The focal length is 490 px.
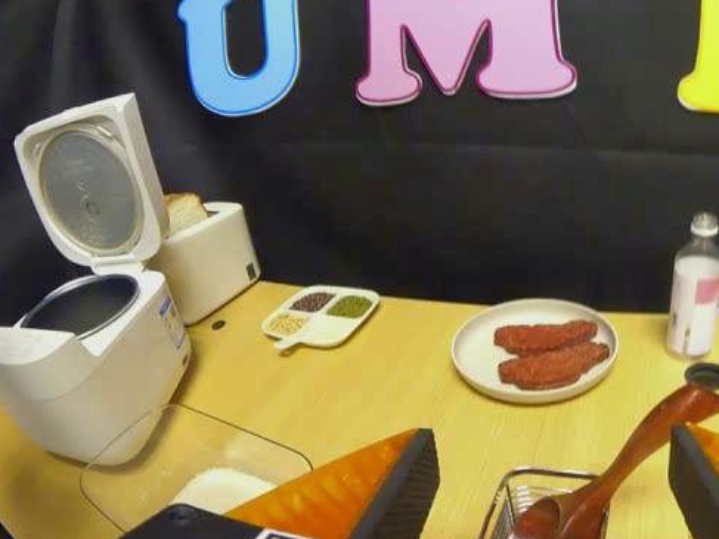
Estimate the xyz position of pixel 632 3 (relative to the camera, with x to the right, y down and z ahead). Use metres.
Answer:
(0.352, -0.436, 0.490)

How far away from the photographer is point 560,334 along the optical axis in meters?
0.548

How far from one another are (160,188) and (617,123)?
26.01 inches

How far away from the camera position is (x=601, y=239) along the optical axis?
0.684 meters

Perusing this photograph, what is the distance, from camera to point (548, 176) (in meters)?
0.673

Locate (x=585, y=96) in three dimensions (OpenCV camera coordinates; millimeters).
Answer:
(315, -289, 590)

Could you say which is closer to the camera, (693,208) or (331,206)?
(693,208)

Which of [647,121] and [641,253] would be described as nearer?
[647,121]

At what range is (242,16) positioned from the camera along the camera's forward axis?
2.531 feet

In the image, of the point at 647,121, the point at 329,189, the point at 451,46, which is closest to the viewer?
the point at 647,121

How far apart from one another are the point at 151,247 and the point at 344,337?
0.305 metres

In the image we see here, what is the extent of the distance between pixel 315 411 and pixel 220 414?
0.130 metres

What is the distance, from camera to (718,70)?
47.5cm

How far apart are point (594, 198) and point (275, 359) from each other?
553 mm

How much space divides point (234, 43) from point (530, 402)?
0.845 m

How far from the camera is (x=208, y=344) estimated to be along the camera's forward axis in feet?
2.390

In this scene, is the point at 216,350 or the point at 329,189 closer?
the point at 216,350

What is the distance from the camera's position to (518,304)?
2.017 ft

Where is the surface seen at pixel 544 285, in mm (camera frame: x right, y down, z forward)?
(314, 35, 768)

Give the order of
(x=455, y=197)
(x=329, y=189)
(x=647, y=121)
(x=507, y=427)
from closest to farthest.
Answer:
(x=507, y=427)
(x=647, y=121)
(x=455, y=197)
(x=329, y=189)

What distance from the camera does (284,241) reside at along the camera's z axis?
96.5cm

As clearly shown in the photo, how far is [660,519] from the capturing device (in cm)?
27.8

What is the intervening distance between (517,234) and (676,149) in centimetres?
30.2
